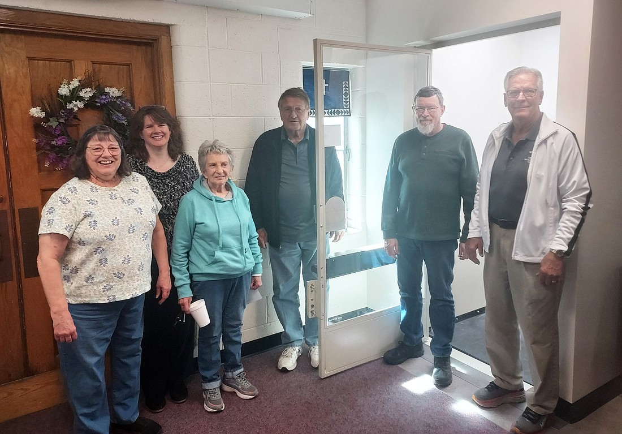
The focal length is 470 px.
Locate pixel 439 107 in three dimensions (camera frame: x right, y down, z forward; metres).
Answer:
(0.70, -0.60, 2.60)

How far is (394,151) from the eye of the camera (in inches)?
110

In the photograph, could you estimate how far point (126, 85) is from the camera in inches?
98.7

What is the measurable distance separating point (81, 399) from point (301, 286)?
1.56m

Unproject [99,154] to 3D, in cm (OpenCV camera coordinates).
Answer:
(-86, -25, 194)

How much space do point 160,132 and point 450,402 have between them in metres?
2.03

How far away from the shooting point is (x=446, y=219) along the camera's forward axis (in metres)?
2.61

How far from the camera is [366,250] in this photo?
289 cm

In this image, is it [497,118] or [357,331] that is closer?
[357,331]

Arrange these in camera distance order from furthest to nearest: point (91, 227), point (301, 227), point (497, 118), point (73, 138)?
point (497, 118) → point (301, 227) → point (73, 138) → point (91, 227)

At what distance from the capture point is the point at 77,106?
228cm

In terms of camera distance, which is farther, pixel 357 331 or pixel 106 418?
pixel 357 331

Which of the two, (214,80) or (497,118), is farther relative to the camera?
(497,118)

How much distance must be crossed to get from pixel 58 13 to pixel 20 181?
814 mm

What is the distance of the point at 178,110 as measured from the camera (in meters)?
2.60

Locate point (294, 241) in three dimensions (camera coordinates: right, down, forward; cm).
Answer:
(-10, 15, 279)

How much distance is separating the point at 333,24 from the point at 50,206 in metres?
2.11

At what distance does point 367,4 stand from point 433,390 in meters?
2.48

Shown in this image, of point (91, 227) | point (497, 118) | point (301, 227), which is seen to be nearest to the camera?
point (91, 227)

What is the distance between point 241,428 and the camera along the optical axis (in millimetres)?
2287

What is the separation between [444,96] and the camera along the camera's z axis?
3.27 metres

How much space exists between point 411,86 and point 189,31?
4.42ft

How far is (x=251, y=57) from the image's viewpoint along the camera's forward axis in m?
2.81
